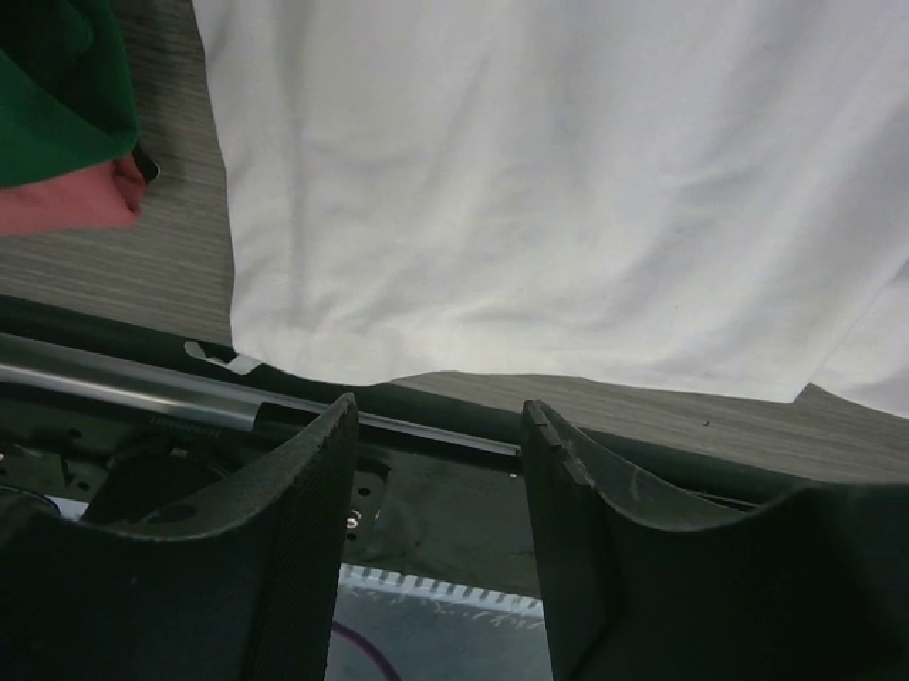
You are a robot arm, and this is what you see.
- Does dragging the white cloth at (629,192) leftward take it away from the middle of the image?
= no
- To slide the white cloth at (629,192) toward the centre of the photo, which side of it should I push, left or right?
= right
